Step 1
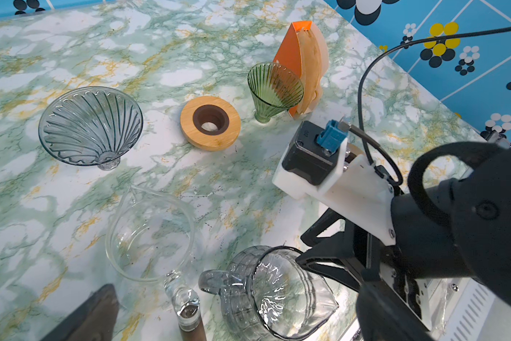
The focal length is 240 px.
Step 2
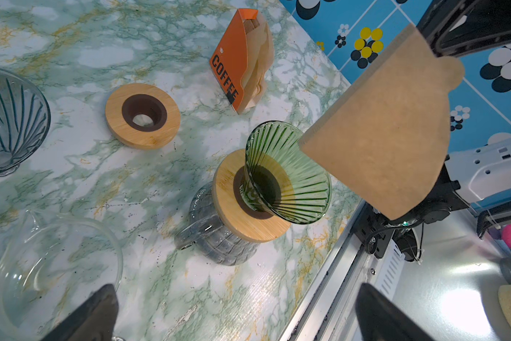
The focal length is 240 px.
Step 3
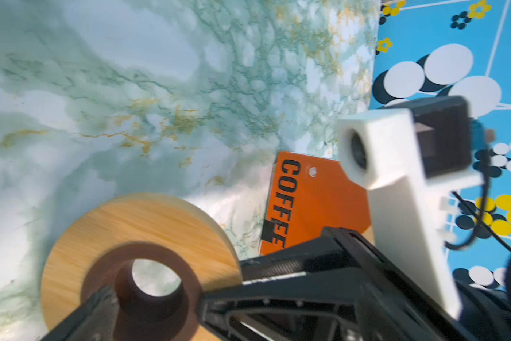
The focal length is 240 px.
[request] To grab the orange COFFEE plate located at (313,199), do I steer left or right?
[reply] right
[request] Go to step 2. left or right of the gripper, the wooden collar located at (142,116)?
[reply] I'd say left.
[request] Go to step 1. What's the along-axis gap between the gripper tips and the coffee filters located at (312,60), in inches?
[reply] Roughly 15.5 inches ahead of the tips.
